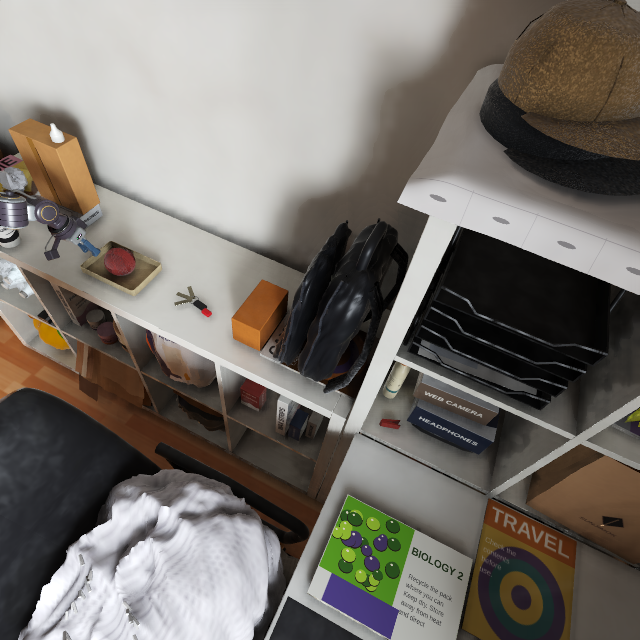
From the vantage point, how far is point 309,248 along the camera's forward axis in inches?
51.11

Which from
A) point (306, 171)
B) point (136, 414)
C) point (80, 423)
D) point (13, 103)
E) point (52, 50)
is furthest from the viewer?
point (136, 414)

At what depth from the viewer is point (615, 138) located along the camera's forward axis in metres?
0.481

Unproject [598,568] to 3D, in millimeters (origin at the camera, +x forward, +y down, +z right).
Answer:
(956, 558, 625)

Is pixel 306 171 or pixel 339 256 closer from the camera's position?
pixel 339 256

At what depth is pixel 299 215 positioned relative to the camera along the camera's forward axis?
4.004 feet

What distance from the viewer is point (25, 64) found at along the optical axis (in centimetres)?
126.6

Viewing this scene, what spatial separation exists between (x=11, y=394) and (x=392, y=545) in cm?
79.4

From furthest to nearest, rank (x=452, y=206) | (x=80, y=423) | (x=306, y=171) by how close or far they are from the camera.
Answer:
1. (x=306, y=171)
2. (x=80, y=423)
3. (x=452, y=206)

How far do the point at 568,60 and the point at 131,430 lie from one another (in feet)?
5.962

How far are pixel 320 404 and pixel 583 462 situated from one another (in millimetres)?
581

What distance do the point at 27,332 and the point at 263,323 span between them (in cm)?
137.8

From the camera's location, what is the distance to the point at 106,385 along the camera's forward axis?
1.684 metres

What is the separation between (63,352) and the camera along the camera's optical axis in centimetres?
189.0

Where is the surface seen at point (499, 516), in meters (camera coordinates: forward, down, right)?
(0.995, 0.459, 0.419)

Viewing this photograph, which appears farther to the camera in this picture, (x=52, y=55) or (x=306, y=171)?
(x=52, y=55)

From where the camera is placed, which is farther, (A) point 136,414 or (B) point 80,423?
(A) point 136,414

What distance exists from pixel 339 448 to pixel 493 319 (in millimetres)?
708

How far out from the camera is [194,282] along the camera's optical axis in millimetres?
1275

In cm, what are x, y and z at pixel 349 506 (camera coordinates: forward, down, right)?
(95.6, 41.9, 6.6)

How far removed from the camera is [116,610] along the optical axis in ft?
2.444

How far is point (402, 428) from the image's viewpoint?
3.583 feet

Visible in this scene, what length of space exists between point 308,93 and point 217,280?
58.8cm
